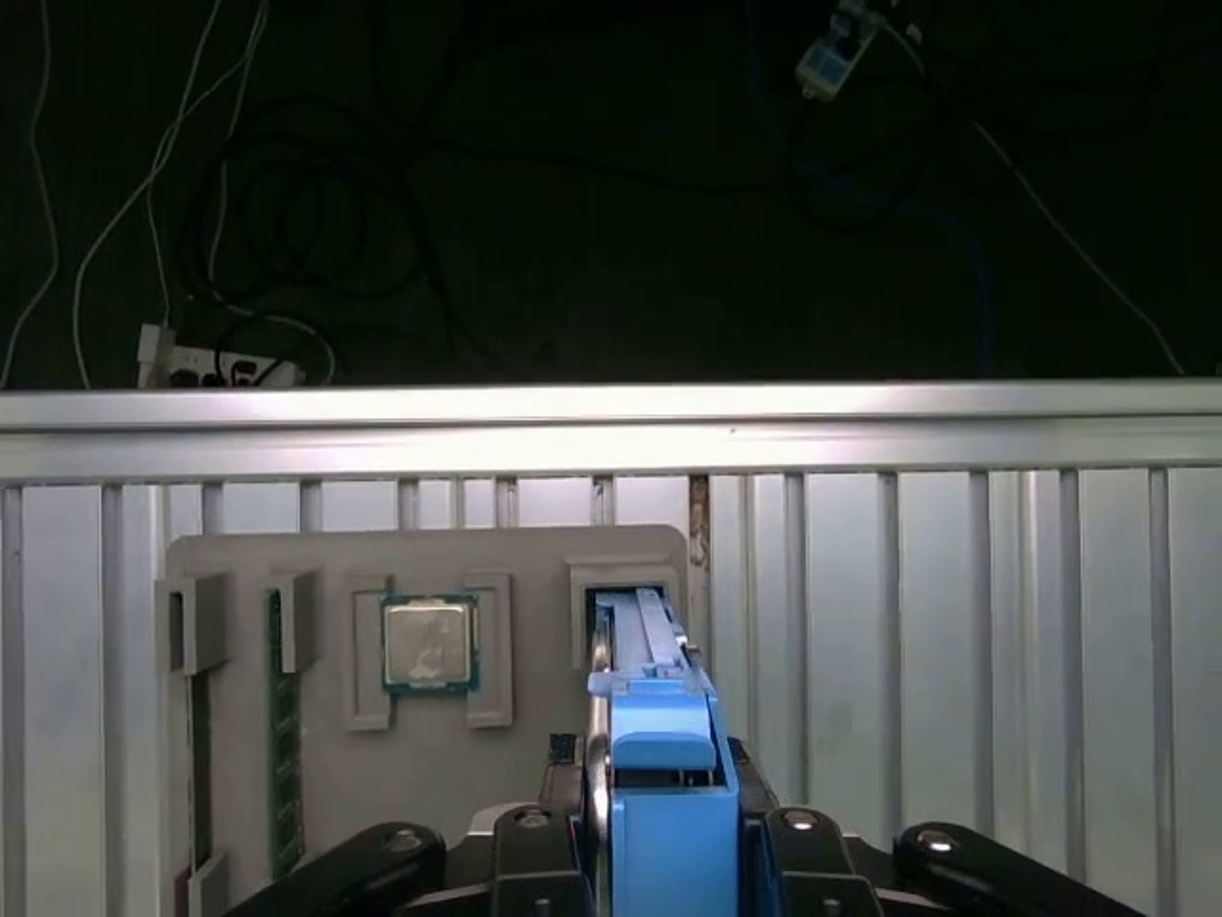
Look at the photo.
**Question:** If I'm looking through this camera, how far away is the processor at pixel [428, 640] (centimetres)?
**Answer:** Approximately 29 cm

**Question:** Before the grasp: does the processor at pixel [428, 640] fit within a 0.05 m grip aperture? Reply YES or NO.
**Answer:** YES

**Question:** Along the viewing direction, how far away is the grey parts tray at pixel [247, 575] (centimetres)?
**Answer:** Approximately 30 cm

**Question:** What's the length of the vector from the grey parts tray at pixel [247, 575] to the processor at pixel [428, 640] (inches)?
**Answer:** Approximately 3 in

